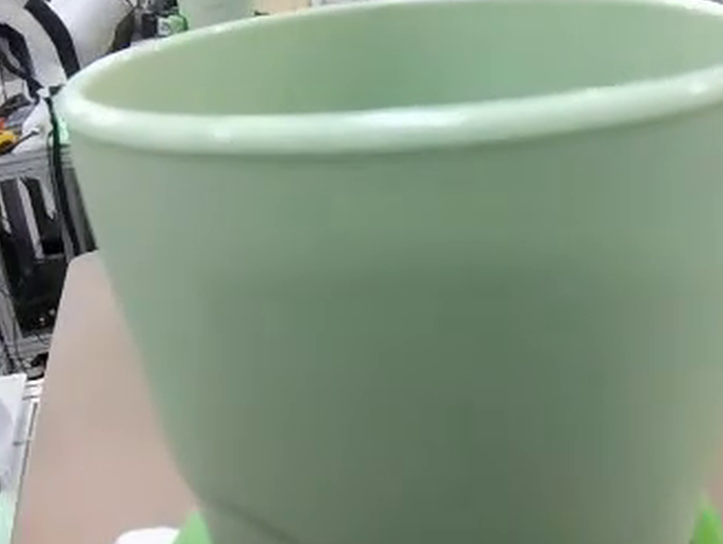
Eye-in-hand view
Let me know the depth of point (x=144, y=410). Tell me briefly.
73.0 centimeters.
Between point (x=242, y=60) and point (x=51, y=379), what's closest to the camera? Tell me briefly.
The nearer one is point (x=242, y=60).
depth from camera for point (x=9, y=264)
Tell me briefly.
That's 260.1 centimeters.
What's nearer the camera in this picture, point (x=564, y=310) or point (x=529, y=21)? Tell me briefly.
Closer: point (x=564, y=310)
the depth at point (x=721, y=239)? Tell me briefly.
Approximately 6.1 centimeters.
